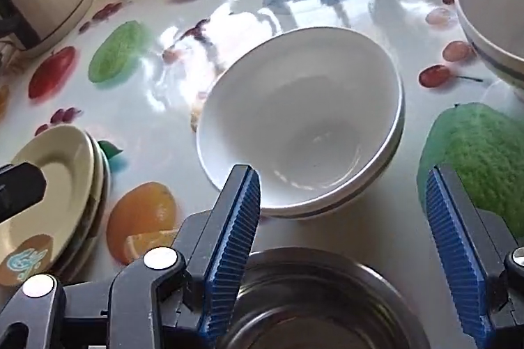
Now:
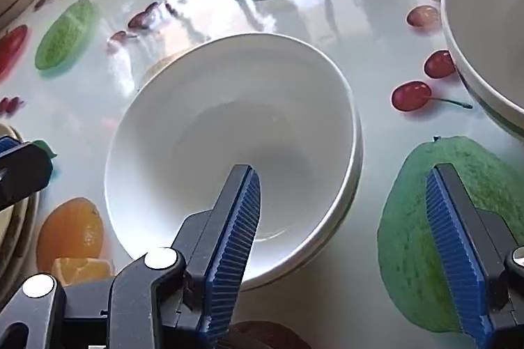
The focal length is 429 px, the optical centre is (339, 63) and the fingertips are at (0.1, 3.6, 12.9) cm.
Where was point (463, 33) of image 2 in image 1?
[475, 20]
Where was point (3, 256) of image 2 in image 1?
[79, 236]
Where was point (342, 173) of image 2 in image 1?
[387, 130]
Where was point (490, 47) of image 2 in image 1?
[493, 27]
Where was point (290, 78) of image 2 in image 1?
[345, 57]
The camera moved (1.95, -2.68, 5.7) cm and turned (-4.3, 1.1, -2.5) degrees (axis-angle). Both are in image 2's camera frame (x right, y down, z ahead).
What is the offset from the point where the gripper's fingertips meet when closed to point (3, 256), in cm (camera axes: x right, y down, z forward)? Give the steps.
Same point in image 1: (79, 236)
Lens distortion: too large to triangulate
Depth by eye ≈ 18.0 cm
Right of the camera ≈ -20.4 cm
Down from the camera ≈ 11.7 cm
From the fingertips = (right, down, depth) - fingertips = (-20.4, 11.7, 18.0) - (0.1, 3.6, 12.9) = (-20.5, 8.1, 5.1) cm
Between the fingers? no
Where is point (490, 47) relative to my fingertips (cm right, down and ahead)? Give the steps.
Same point in image 1: (493, 27)
Lens distortion: small
Corrected for the turn = (493, 27) rotated by (4.3, -1.1, 2.5) degrees = (487, 1)
Disparity in y = 1 - 47 = -46 px
Pixels from centre = 1 - 63 = -62 px
Depth = (focal length × move down - pixels from centre × move ahead) / disparity = (429 × (-2.68) - (-62) × 5.7) / (-46) = (-1149.72 - (-353.4)) / (-46) = -796.32 / (-46) = 17.3 cm
Right of the camera ≈ 6.3 cm
Down from the camera ≈ -0.7 cm
From the fingertips = (right, down, depth) - fingertips = (6.3, -0.7, 17.3) - (0.1, 3.6, 12.9) = (6.2, -4.3, 4.4) cm
Between the fingers? no
